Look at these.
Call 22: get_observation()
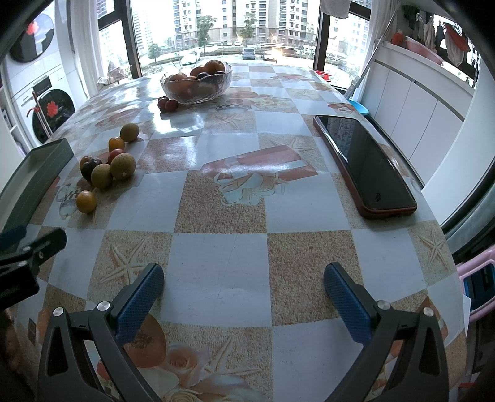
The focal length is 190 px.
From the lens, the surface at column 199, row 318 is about 9.7 centimetres away.
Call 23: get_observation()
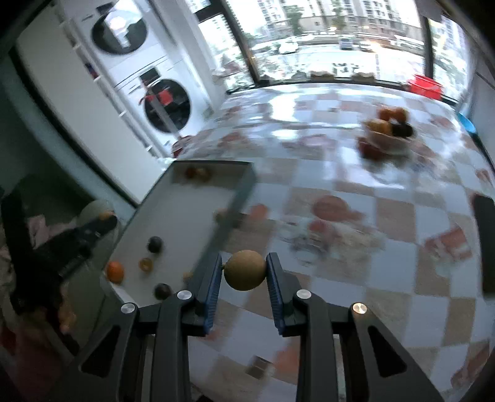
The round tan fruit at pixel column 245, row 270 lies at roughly 11.0 centimetres from the camera.
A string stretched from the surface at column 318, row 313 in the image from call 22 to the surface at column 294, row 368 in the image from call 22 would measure 3.7 centimetres.
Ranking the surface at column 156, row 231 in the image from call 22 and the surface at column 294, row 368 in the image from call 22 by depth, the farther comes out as the surface at column 156, row 231 in the image from call 22.
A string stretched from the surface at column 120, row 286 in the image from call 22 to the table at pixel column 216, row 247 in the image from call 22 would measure 7.7 centimetres.
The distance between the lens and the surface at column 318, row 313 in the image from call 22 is 9.6 centimetres.
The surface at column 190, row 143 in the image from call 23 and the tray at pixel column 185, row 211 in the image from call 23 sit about 25.4 centimetres from each other.
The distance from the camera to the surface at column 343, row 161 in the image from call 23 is 27.6 centimetres.
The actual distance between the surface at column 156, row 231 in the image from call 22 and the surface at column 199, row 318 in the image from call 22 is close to 7.0 centimetres.
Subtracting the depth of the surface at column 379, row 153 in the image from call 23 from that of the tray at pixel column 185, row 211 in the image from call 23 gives 9.1 centimetres.
